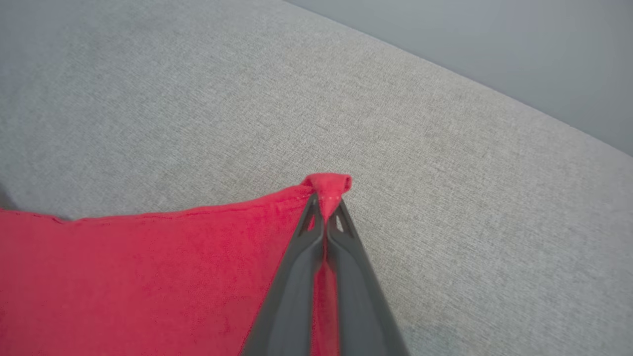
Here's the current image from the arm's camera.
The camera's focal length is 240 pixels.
the point at (410, 324) range from camera = 14.6 cm
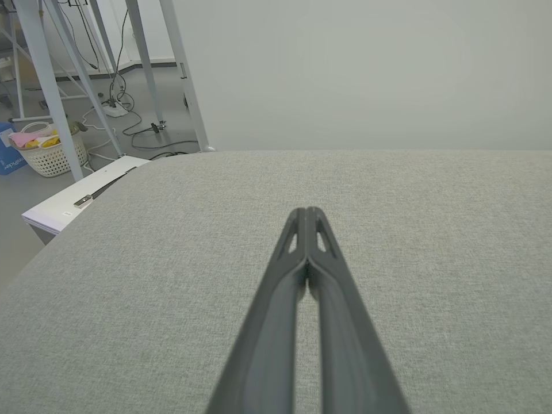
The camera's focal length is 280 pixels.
the point at (525, 209) range from camera = 28.8 cm
